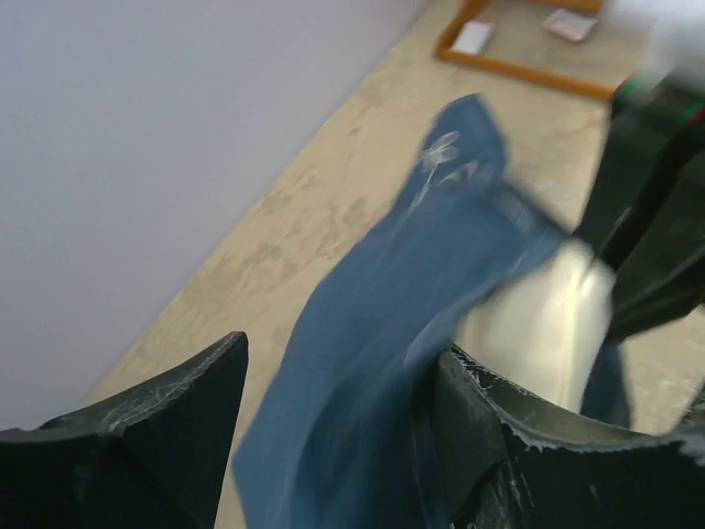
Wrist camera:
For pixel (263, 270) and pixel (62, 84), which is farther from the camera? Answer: The more distant is pixel (263, 270).
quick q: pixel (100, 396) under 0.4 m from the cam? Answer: No.
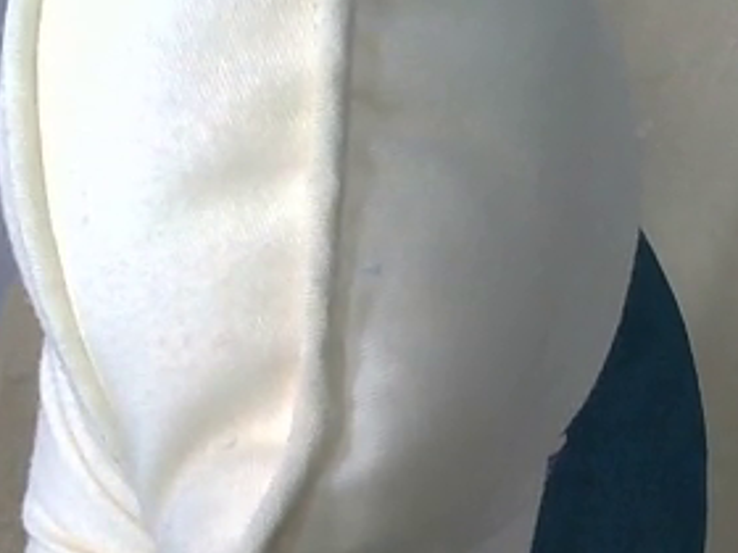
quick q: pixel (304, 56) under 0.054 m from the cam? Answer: No.
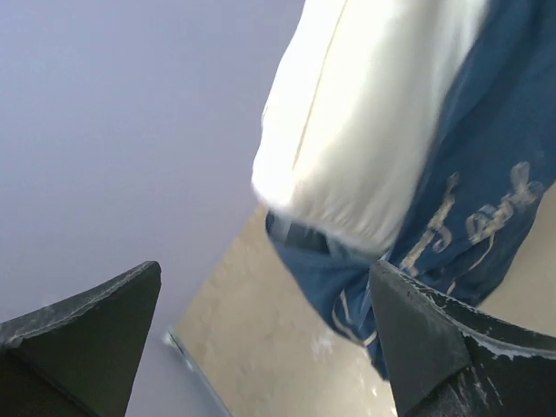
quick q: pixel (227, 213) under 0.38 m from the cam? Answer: No.
